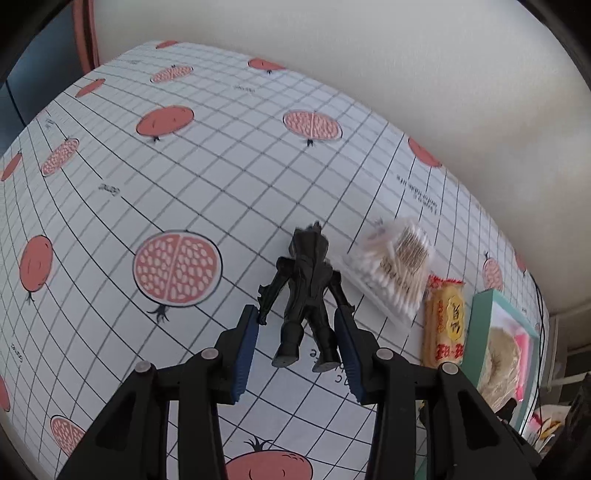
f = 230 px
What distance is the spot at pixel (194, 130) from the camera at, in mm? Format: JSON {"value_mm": 198}
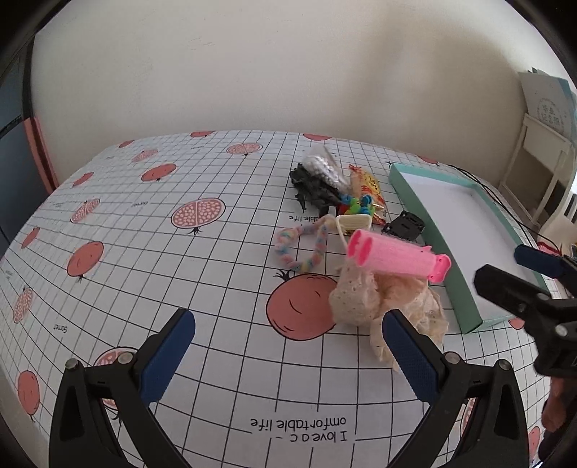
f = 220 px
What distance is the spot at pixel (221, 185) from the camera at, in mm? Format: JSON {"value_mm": 309}
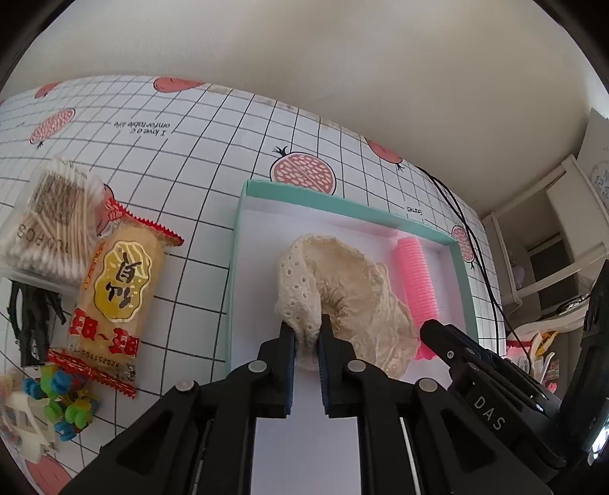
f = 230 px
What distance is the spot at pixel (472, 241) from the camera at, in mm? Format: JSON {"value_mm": 309}
